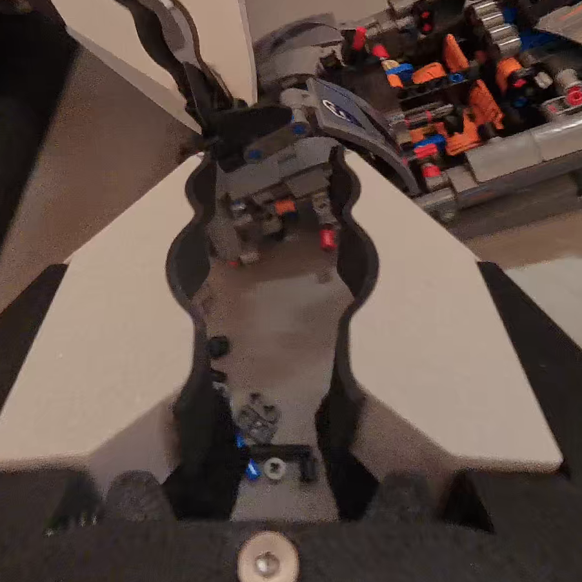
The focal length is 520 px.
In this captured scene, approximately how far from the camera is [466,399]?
2.91 inches

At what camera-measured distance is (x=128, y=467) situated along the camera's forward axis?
0.069m

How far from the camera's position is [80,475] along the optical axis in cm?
6.5

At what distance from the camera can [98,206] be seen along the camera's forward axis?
0.285 m

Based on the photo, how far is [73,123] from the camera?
0.317m

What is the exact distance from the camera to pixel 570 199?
21.4 centimetres

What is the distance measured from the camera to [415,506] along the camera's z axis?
0.063 metres

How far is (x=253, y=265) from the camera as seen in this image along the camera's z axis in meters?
0.251

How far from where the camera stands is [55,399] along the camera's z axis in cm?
7.1
